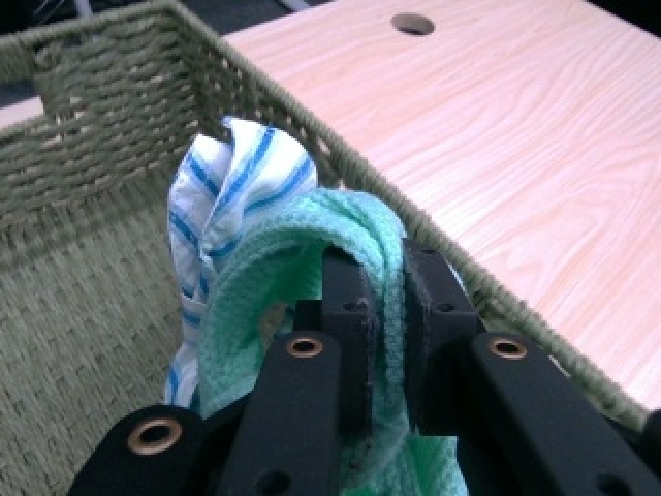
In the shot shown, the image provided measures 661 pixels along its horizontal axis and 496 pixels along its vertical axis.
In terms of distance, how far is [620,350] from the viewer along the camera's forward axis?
0.937 ft

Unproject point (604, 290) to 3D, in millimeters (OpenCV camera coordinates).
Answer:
(193, 30, 311)

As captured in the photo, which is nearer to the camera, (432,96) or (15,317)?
(15,317)

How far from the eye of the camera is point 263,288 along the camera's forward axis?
0.122 metres

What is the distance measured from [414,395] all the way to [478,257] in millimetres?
251

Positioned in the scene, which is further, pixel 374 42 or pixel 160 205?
pixel 374 42

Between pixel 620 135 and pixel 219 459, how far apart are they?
1.563ft

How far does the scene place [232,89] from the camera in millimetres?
251

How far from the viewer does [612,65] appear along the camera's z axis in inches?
19.15

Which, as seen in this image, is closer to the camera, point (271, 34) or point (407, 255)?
point (407, 255)

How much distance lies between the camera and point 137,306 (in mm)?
269

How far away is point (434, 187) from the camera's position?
1.155 feet

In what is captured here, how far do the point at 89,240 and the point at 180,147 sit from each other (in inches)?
3.61

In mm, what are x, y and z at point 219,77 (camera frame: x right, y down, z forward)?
(-63, -97, 256)

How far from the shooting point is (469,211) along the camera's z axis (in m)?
0.341

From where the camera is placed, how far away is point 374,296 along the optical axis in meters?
0.095

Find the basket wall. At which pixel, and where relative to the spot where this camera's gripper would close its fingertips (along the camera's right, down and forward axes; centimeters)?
(56,133), offset (-17.4, -7.6, 15.5)

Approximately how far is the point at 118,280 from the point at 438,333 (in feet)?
0.819
